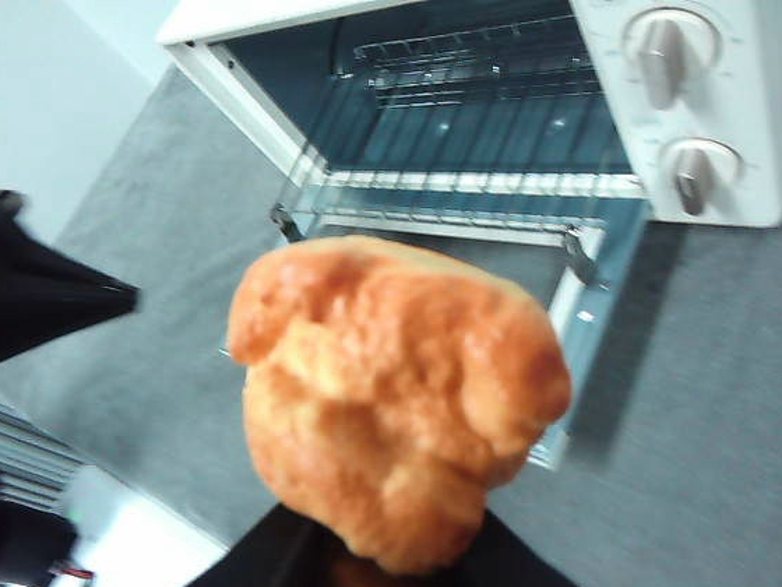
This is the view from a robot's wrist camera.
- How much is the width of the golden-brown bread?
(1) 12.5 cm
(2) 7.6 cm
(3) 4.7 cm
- (3) 4.7 cm
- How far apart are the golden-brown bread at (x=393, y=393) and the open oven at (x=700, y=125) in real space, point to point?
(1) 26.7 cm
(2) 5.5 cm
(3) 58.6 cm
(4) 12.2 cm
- (1) 26.7 cm
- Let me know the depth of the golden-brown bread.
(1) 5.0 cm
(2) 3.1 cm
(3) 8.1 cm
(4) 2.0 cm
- (3) 8.1 cm
